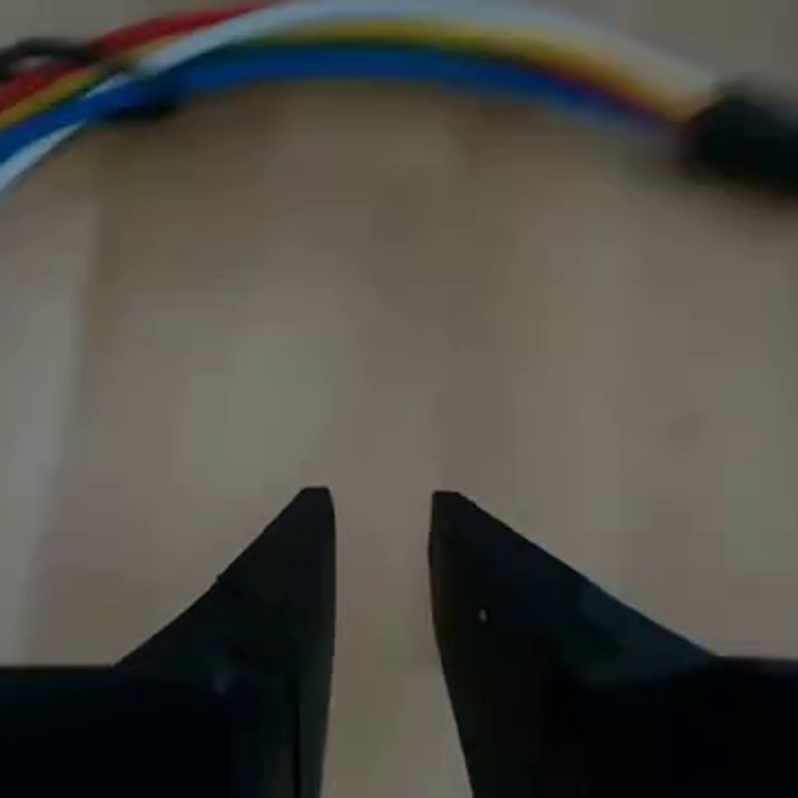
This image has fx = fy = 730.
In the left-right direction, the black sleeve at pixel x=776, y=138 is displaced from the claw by 4.2 inches to the right.
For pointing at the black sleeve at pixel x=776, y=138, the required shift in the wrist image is up.
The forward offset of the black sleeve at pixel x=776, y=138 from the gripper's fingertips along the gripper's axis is 3.7 inches.
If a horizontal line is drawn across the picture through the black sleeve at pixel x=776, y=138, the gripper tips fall below it.
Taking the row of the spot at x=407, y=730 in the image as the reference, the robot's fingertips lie above it.
